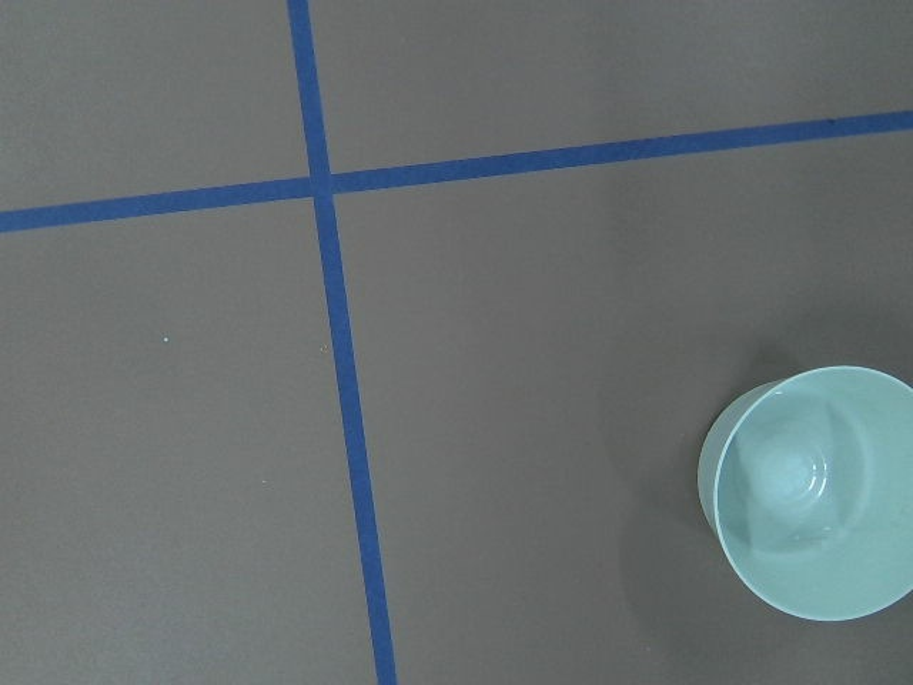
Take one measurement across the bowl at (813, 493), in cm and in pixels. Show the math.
Actual size: about 11.9 cm
Opposite edges: (805, 373), (805, 618)
Size in the image = 618 - 373 = 245 px
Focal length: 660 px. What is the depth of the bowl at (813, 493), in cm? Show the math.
Distance from the camera = focal length * actual size / size in the image = 660 * 11.9 / 245 = 32.1 cm
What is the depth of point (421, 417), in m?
0.339
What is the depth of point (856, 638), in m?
0.359
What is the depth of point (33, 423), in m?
0.328
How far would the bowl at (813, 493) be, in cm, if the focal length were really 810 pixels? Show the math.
Distance from the camera = focal length * actual size / size in the image = 810 * 11.9 / 245 = 39.3 cm
